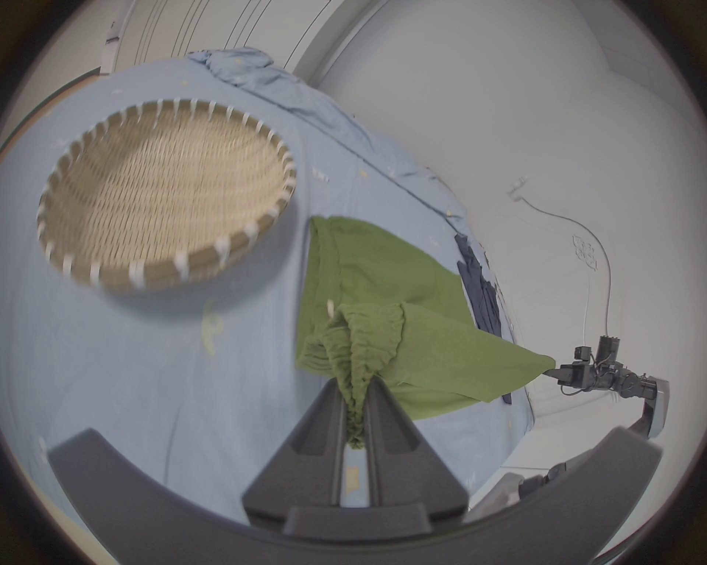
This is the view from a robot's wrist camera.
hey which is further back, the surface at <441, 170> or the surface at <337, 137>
the surface at <441, 170>
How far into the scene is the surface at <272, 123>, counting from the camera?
~356 mm
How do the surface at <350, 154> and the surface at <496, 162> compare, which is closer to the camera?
the surface at <350, 154>
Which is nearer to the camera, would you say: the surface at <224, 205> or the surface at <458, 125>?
the surface at <224, 205>
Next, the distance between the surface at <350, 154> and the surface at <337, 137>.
~81 mm
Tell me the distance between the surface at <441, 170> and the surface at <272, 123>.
~1655 mm
